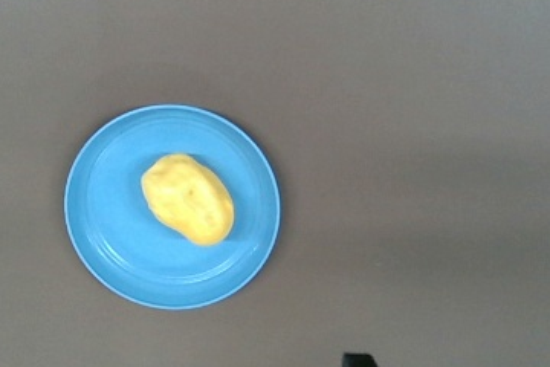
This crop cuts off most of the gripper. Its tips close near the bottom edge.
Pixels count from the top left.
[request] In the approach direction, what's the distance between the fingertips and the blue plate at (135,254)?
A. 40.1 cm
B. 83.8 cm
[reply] A. 40.1 cm
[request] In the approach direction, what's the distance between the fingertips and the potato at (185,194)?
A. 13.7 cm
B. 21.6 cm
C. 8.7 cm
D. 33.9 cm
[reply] D. 33.9 cm
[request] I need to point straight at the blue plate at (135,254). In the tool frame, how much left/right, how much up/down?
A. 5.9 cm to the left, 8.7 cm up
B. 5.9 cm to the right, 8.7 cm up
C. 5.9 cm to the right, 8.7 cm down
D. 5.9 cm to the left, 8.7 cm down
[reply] D. 5.9 cm to the left, 8.7 cm down
